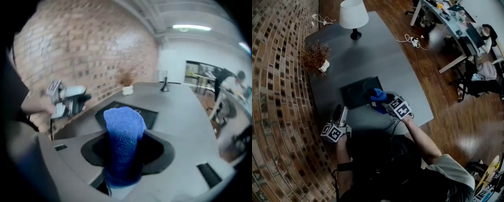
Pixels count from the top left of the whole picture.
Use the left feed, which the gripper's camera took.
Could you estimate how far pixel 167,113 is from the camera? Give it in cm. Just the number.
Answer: 28
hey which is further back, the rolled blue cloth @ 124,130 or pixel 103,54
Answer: pixel 103,54
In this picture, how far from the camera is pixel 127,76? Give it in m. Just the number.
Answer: 0.49
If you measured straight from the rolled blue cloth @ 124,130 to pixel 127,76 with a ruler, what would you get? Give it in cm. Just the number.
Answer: 47
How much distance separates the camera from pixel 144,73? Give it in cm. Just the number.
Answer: 143
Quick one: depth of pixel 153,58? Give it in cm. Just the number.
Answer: 185
